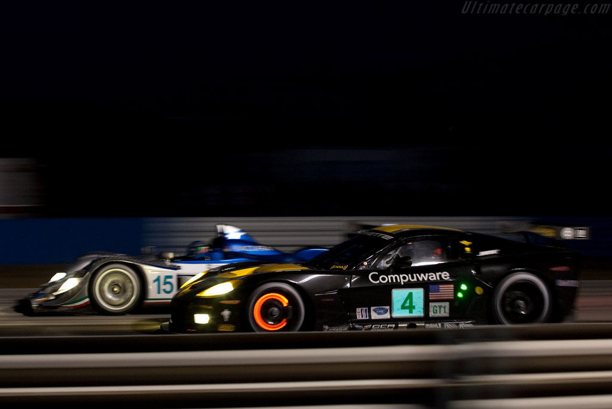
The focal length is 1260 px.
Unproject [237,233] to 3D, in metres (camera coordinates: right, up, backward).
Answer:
(-0.80, -0.34, -14.82)

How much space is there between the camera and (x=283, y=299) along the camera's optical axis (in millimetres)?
10352

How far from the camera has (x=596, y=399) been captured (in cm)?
591

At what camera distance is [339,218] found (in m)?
25.1

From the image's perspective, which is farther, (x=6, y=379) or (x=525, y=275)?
(x=525, y=275)

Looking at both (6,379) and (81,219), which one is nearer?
(6,379)

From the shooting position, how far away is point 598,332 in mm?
5949

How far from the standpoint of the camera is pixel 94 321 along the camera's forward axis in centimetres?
1255

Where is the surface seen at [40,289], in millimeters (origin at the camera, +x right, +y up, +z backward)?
(-2744, -879, -13055)

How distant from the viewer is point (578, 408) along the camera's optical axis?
230 inches

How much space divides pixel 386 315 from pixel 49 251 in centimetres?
1477

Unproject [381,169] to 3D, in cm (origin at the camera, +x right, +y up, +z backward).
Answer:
(162, 76, -2705)

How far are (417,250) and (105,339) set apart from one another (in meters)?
5.97

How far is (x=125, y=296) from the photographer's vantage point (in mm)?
13070

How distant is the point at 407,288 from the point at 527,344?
193 inches

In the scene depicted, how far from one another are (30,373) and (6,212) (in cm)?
1969

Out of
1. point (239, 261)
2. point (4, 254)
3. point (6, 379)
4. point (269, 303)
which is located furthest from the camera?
point (4, 254)

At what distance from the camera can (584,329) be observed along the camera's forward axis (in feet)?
19.4

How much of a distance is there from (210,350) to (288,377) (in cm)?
37

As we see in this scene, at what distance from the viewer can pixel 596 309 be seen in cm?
1424

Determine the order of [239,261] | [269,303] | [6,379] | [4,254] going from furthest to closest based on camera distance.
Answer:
[4,254], [239,261], [269,303], [6,379]

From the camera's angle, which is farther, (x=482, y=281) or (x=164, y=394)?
(x=482, y=281)

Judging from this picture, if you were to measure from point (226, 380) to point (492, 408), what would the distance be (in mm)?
1212
